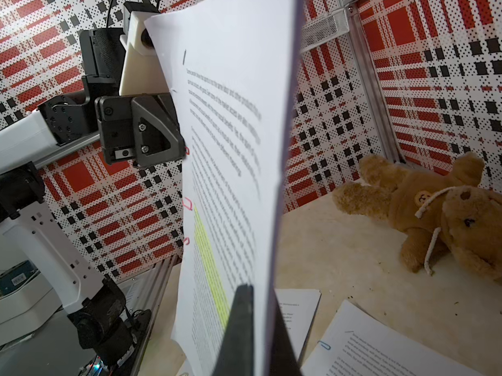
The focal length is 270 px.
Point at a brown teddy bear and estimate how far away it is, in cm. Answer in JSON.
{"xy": [450, 215], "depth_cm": 41.4}
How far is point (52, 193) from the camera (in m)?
0.805
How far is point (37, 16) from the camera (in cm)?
70.1
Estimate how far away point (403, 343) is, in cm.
36.5
